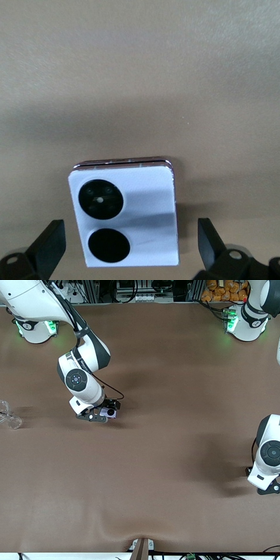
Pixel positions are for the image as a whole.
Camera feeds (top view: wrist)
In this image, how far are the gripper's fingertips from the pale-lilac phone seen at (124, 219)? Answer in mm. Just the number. 10
